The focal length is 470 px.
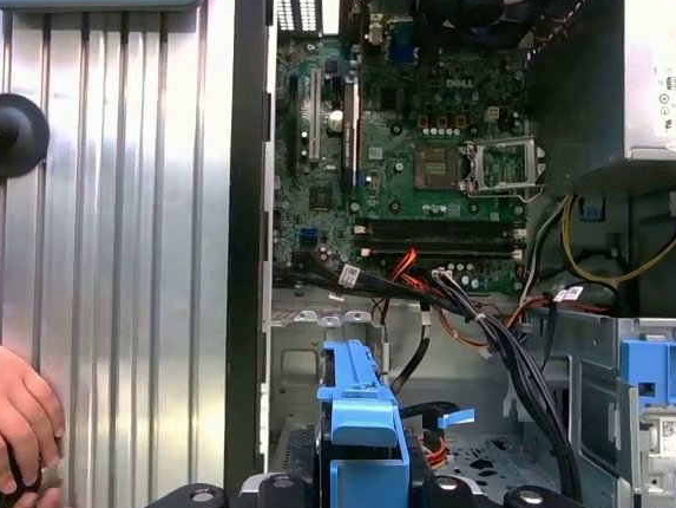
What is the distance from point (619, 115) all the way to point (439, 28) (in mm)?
160

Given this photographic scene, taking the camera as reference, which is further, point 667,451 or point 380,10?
point 380,10

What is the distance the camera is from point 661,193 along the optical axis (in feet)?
1.37

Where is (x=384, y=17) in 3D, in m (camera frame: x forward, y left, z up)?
(0.427, -0.041, 0.213)

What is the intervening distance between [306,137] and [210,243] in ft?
0.46

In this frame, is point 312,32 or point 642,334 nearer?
point 642,334

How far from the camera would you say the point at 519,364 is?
0.36 m

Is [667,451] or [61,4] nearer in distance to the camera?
[667,451]

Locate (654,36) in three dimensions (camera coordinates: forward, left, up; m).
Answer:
(0.324, -0.215, 0.148)

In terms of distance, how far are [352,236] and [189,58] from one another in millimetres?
244

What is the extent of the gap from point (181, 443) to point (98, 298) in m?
0.17

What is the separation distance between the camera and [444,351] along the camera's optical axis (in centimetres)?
46.3

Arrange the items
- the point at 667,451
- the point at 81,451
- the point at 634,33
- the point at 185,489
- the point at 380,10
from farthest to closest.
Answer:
the point at 81,451, the point at 380,10, the point at 634,33, the point at 667,451, the point at 185,489

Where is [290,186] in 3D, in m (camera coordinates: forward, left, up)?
(0.451, 0.045, 0.065)

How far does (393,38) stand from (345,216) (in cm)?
17.2

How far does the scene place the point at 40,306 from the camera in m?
0.46

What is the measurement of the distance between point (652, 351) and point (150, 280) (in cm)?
41.9

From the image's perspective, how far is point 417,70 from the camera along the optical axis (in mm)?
461

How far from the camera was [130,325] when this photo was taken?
456 millimetres

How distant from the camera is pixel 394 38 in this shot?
442mm

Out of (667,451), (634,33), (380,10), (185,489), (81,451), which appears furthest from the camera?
(81,451)

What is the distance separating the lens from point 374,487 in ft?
0.38

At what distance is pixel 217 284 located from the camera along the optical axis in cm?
45.9
